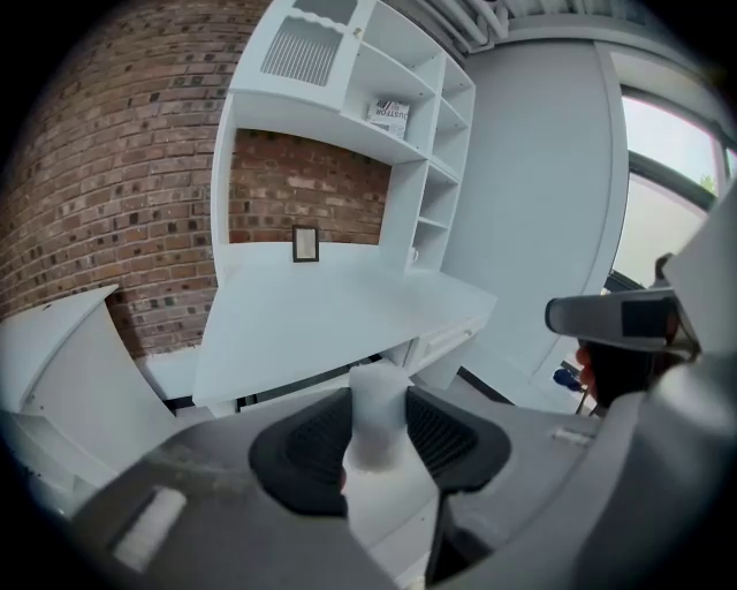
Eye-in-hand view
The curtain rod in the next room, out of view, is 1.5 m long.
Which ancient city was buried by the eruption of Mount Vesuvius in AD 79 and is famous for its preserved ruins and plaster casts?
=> Pompeii
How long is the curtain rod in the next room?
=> The curtain rod in the next room is 1.5 m long.
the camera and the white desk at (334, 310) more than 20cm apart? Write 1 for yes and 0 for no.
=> 1
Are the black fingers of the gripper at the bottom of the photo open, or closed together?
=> The gripper is open, with a gap between its black fingers.
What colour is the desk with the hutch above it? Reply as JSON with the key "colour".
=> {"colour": "white"}
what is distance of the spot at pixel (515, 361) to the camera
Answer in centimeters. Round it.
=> About 87cm from the camera.
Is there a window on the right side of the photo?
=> Yes, there is a window on the right side.
